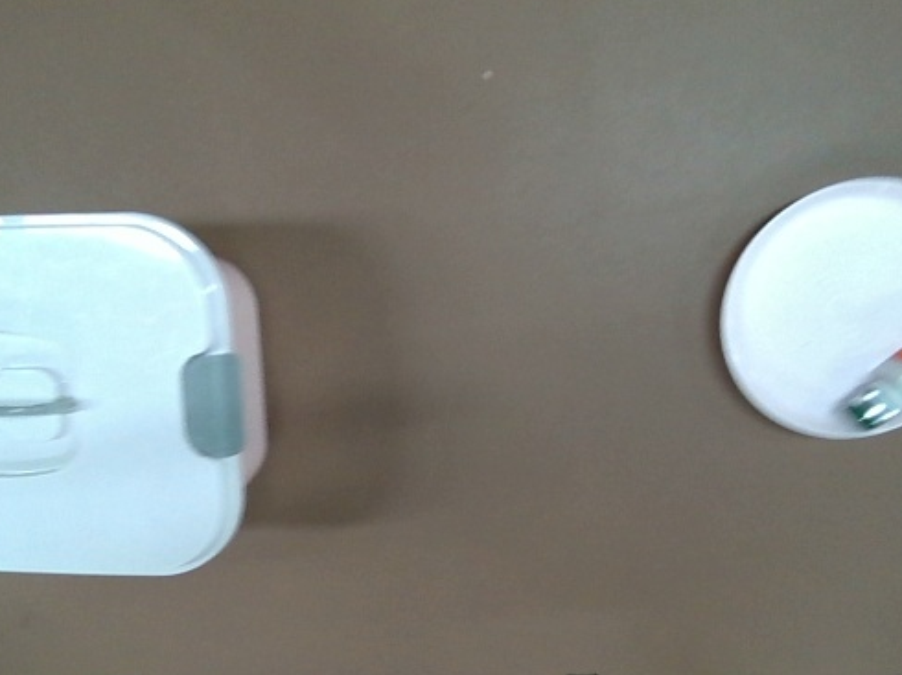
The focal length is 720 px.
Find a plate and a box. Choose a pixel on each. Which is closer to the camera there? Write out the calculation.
Plate: at (832, 291), depth: about 52.4 cm
Box: at (13, 400), depth: about 47.0 cm
Comparison: 47.0 < 52.4
Answer: box
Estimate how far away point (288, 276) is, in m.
0.581
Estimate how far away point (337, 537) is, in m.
0.623
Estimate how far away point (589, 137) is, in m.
0.527
